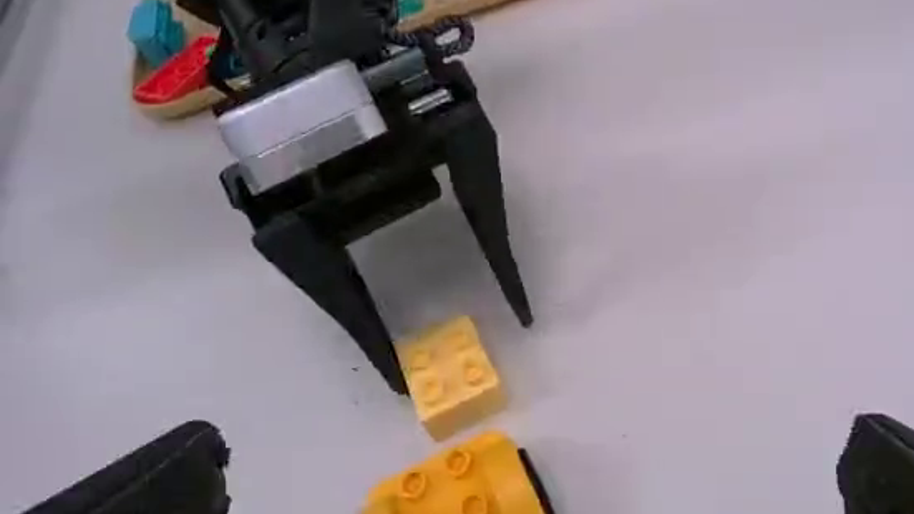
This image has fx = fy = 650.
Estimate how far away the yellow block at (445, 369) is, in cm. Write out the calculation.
Actual span ~ 4.0 cm
Edge pixels: (427, 330), (470, 423)
Span in the image = sqrt((470 - 427)**2 + (423 - 330)**2) = 102 px
Depth = focal length * actual span / span in the image = 650 * 4.0 / 102 = 25.5 cm
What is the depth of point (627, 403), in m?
0.244
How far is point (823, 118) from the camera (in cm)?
32.4
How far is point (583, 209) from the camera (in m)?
0.311
